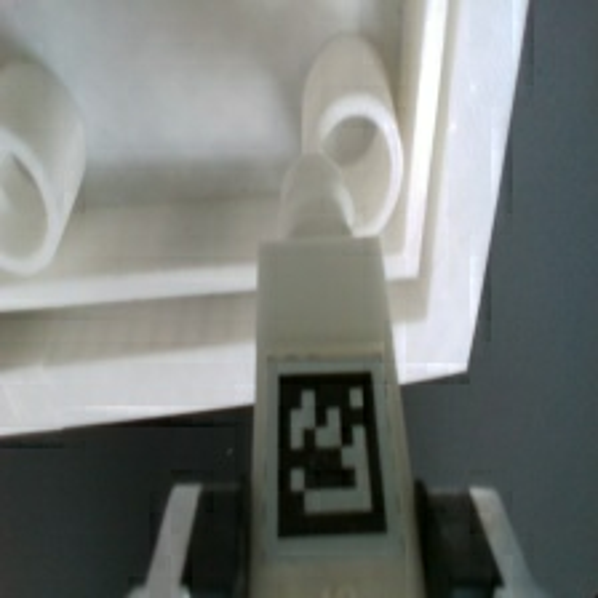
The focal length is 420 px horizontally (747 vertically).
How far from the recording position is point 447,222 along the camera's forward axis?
15.4cm

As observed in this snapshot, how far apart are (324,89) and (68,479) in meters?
0.200

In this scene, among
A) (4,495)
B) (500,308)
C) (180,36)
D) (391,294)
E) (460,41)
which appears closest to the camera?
(460,41)

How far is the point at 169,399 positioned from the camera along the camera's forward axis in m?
0.179

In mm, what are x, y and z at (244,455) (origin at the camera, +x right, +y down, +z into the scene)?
(-34, 53, 244)

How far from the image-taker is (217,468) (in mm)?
248

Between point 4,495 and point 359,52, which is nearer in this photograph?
point 359,52

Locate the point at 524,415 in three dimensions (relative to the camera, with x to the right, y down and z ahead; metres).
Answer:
(0.125, 0.039, 0.240)

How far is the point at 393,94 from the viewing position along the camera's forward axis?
0.161 metres

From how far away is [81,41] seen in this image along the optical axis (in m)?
0.151

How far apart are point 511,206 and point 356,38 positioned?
0.086 m

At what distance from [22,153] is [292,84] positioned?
91mm

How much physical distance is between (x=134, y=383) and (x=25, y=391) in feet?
0.146

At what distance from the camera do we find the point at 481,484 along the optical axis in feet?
0.865

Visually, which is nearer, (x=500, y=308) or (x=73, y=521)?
(x=500, y=308)

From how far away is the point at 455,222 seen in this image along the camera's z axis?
154 mm

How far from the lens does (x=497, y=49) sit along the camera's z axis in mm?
131

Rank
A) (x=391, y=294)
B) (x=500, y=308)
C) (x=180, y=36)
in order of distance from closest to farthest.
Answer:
(x=180, y=36), (x=391, y=294), (x=500, y=308)

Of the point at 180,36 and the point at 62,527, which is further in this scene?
the point at 62,527

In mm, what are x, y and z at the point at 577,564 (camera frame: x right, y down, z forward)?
(198, 110, 303)

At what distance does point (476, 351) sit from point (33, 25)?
8.28 inches

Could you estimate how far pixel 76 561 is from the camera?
273 mm

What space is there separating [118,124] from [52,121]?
0.94 inches
